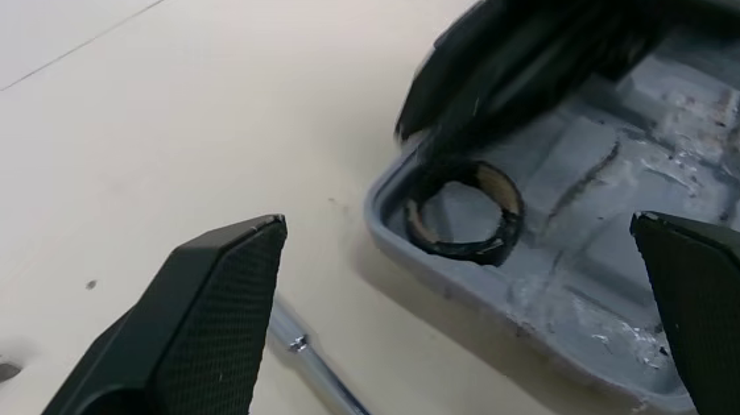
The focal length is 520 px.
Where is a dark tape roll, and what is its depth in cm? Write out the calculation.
Location: (479, 175)
Edge pixels: (407, 199), (523, 220)
Apparent size = sqrt((523 - 407)^2 + (220 - 199)^2) = 118 px
Real size: about 4.1 cm
Distance = focal length * real size / apparent size = 520 * 4.1 / 118 = 18.1 cm
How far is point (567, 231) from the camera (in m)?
0.190
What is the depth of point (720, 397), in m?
0.073
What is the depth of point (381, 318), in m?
0.184
